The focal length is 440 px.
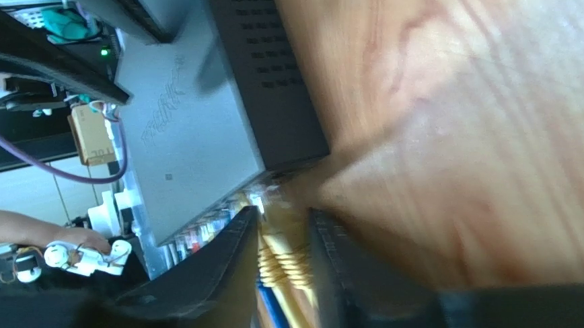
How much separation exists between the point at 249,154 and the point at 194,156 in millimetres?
44

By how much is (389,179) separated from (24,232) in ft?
3.521

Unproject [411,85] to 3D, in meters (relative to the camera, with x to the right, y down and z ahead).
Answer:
(0.027, -0.018, 0.097)

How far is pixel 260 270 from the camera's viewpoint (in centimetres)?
14.6

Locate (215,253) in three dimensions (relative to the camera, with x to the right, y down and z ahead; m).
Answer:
(-0.017, 0.021, 0.099)

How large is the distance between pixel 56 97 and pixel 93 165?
3746 millimetres

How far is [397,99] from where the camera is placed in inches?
4.02

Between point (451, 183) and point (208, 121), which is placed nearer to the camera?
point (451, 183)

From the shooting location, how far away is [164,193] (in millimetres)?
203

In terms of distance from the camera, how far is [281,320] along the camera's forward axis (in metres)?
0.176

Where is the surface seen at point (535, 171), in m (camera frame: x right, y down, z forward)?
(0.042, 0.001, 0.074)

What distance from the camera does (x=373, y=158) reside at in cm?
11.6

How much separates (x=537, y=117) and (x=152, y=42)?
0.457 ft

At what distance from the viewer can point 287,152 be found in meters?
0.127

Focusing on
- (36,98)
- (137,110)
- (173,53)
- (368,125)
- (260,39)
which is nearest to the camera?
(368,125)

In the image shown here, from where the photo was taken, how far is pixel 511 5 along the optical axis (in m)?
0.071

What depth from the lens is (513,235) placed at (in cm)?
8.1

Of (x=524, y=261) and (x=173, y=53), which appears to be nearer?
(x=524, y=261)

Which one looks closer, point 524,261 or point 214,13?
point 524,261

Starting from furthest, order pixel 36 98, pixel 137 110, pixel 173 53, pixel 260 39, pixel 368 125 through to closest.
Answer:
1. pixel 36 98
2. pixel 137 110
3. pixel 173 53
4. pixel 260 39
5. pixel 368 125

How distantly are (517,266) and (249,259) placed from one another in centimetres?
6.6

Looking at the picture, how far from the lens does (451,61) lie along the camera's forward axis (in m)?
0.085

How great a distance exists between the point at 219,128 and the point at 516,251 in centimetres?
9.4
